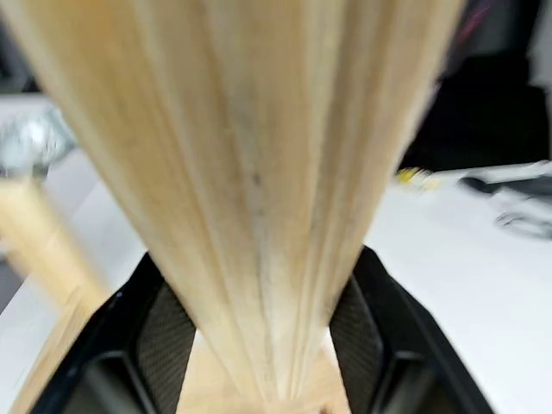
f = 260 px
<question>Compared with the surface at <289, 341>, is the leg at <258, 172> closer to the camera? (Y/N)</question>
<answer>Y</answer>
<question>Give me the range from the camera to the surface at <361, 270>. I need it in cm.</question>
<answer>6.5 cm</answer>
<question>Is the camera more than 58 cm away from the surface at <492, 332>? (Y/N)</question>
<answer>N</answer>
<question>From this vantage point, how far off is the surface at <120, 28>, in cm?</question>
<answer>3.5 cm</answer>
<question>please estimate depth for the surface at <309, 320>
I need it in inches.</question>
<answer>2.9 in</answer>
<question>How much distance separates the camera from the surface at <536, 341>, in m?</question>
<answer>0.312 m</answer>
